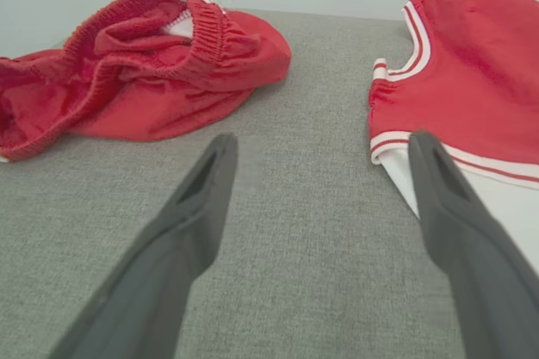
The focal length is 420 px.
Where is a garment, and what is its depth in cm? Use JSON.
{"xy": [166, 60], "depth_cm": 25.7}
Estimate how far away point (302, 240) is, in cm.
21.6
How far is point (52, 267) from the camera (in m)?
0.202
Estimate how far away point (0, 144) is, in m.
0.259
